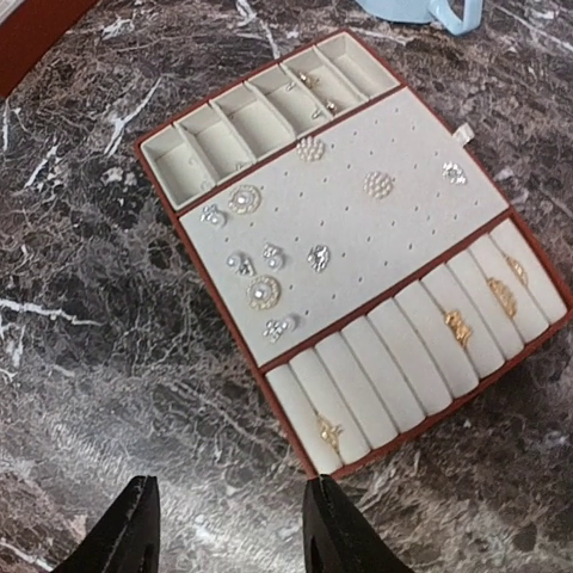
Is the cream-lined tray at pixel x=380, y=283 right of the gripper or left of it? right
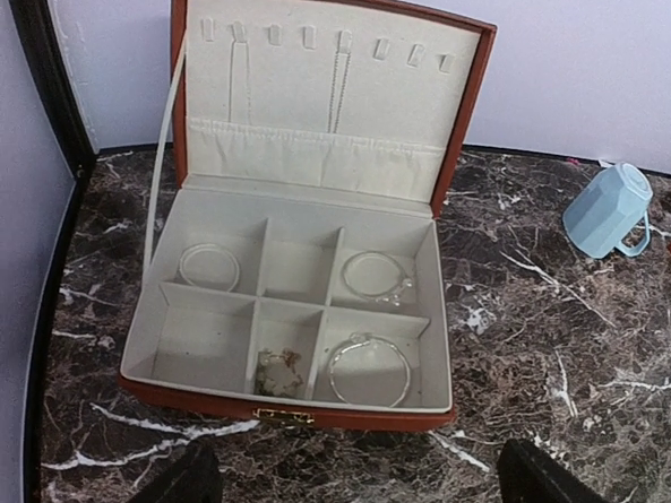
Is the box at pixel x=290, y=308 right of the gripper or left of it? left
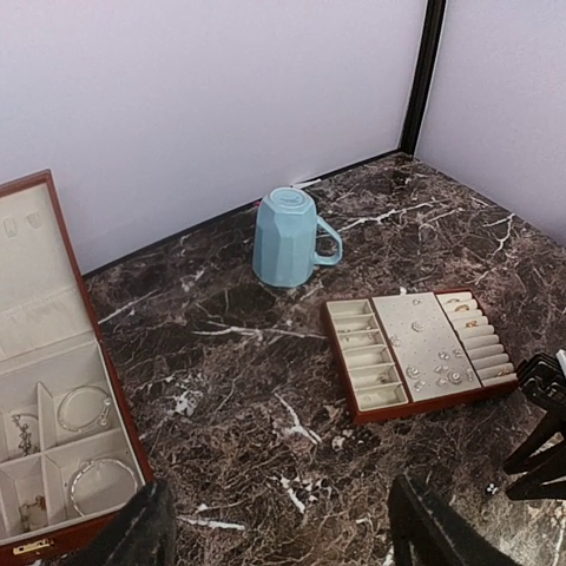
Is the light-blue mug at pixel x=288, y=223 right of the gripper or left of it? right
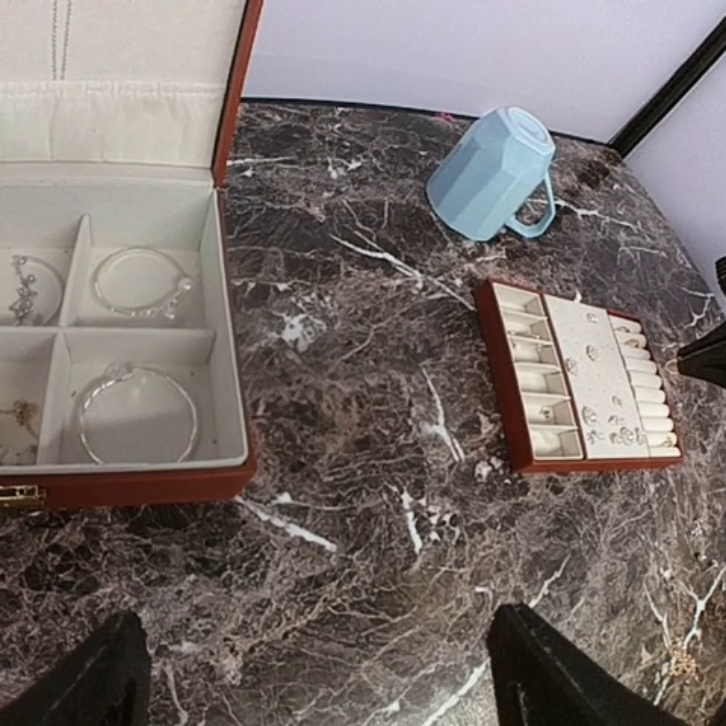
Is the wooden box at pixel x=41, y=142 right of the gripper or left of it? left
